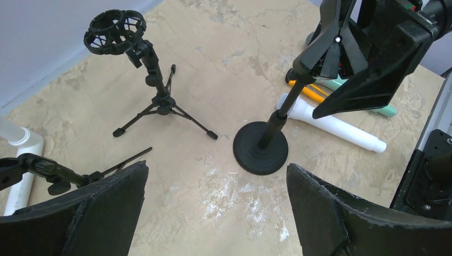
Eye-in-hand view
In the image, the sideways direction toward the white microphone at 328,122 for the gripper is right.
The stand at 113,34, compared to the white microphone at 328,122, appears on the left side in the image.
The vertical direction in the picture that takes the stand at 113,34 to the white microphone at 328,122 is down.
